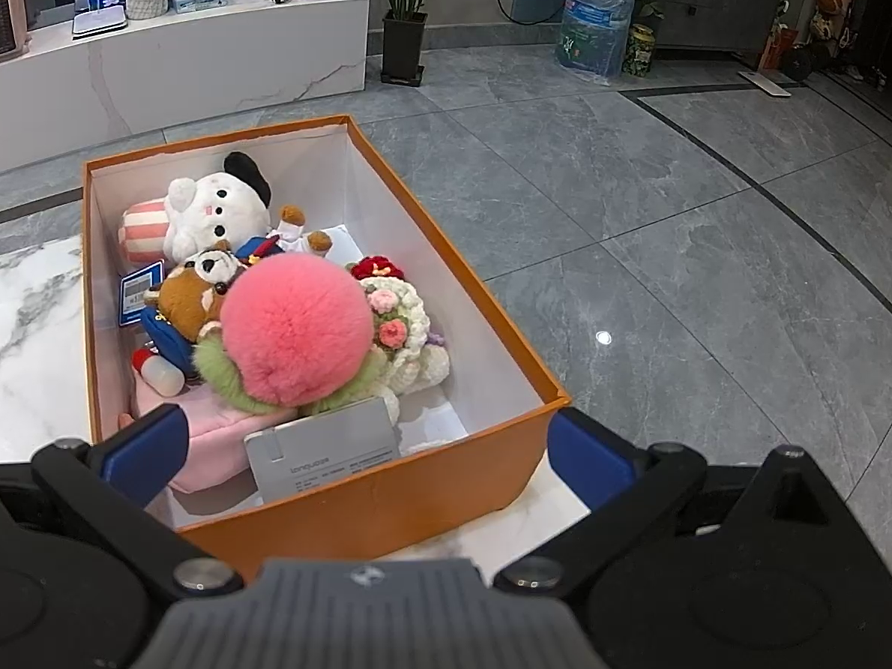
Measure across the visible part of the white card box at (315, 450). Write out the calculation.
Actual size ≈ 8.2 cm
Endpoints: (253, 471), (396, 424)
Apparent size = √((396 - 253)² + (471 - 424)²) = 151 px
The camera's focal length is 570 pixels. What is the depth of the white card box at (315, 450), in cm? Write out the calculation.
Depth = focal length × actual size / apparent size = 570 × 8.2 / 151 = 31.0 cm
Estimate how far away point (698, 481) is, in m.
0.074
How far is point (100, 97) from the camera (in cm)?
129.1
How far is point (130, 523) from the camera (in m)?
0.064
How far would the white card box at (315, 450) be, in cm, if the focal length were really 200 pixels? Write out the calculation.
Depth = focal length × actual size / apparent size = 200 × 8.2 / 151 = 10.9 cm
